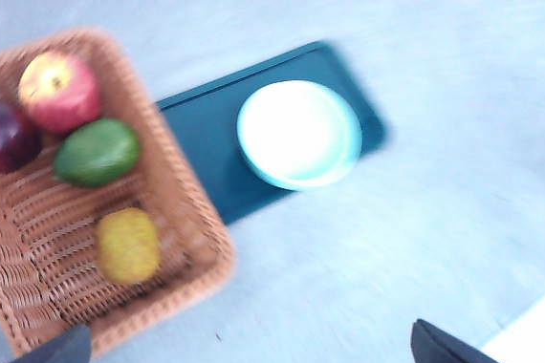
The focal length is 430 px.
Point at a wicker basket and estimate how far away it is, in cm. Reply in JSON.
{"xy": [26, 278], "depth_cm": 39.1}
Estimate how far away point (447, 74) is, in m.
0.590
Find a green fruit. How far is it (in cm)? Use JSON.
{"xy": [97, 151], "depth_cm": 40.2}
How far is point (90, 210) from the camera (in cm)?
43.6
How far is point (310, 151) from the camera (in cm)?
49.4
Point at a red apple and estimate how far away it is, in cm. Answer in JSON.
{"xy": [59, 90], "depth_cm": 39.4}
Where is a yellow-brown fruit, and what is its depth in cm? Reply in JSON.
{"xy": [128, 246], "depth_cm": 38.5}
